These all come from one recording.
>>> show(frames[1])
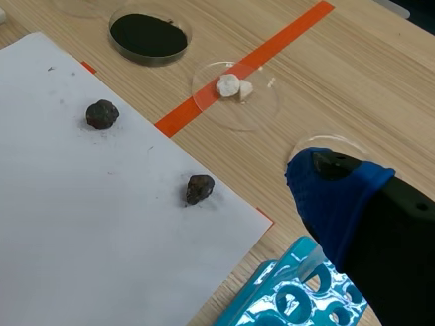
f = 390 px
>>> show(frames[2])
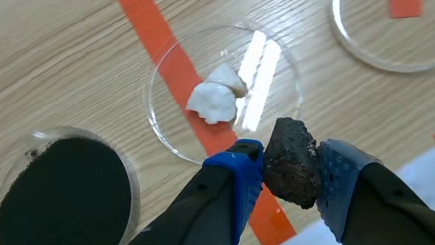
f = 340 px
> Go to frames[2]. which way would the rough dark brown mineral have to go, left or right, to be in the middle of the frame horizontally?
left
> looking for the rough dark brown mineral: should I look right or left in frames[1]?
left
